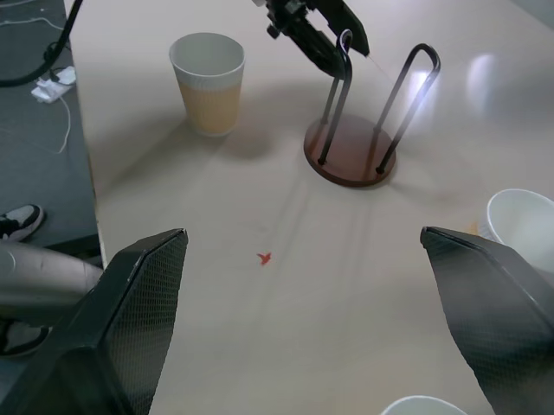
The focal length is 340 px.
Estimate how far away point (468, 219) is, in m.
0.355
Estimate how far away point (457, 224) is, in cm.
35.0
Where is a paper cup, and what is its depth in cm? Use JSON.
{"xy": [206, 60], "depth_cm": 35.1}
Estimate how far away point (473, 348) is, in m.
0.077
